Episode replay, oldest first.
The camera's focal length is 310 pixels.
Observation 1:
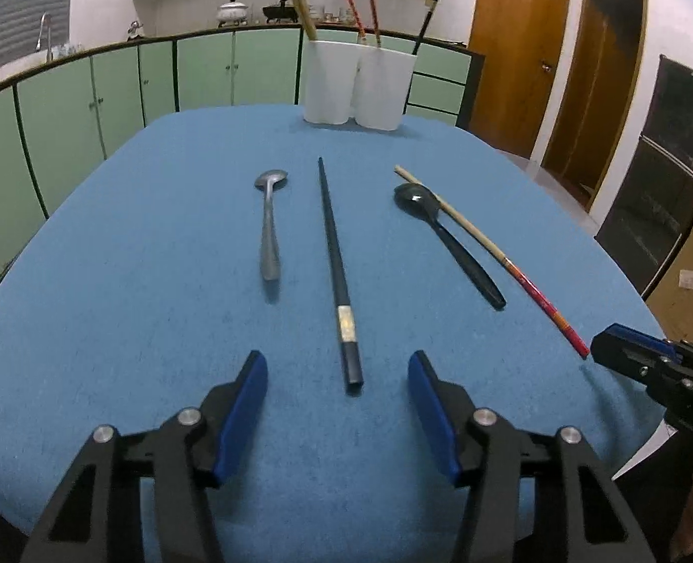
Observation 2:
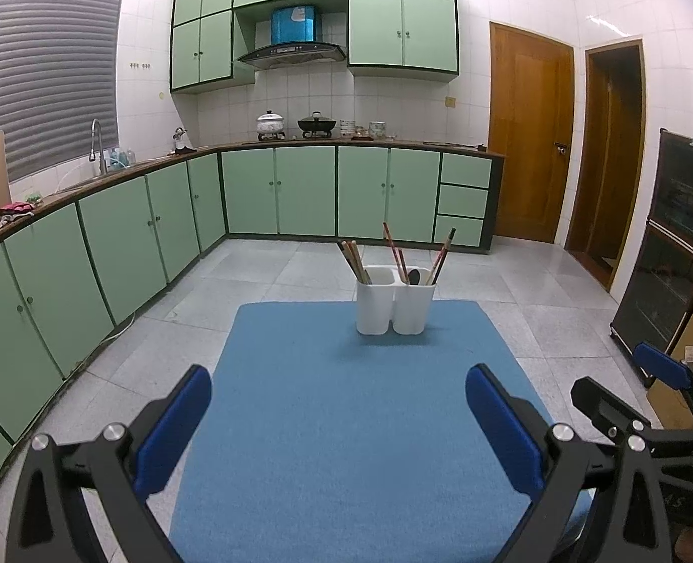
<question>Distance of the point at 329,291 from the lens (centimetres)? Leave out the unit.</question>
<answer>175.4</answer>
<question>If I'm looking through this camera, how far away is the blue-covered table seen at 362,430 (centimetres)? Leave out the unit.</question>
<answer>42.1</answer>
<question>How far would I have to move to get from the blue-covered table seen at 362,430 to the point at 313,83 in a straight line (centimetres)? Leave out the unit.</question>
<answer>267.8</answer>
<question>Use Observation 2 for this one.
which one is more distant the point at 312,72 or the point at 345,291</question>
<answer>point at 312,72</answer>
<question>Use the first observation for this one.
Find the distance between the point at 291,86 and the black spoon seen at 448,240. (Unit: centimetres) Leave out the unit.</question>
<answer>203.7</answer>
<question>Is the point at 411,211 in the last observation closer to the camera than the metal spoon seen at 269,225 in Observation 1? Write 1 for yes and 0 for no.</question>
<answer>0</answer>
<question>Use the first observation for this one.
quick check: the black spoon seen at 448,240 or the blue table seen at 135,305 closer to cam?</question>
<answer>blue table</answer>
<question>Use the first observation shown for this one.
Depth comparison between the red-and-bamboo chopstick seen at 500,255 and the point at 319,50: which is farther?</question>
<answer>point at 319,50</answer>
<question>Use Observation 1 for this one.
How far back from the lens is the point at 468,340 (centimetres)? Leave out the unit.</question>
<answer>15.2</answer>
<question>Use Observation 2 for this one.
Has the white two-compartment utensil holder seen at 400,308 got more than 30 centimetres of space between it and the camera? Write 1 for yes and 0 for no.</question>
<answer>1</answer>
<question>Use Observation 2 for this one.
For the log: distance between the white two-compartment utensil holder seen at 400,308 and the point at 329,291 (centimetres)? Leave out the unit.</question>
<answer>118.4</answer>
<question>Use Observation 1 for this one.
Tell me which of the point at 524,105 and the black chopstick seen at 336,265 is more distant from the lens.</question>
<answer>point at 524,105</answer>
